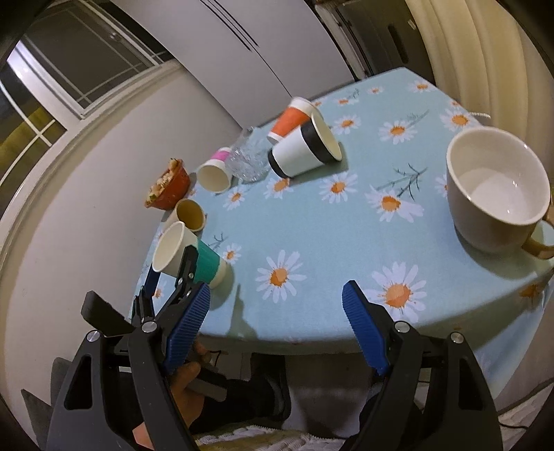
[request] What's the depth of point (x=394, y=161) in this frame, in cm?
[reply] 22.6 cm
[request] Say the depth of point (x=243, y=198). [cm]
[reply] 38.0 cm
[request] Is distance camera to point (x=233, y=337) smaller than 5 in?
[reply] nope
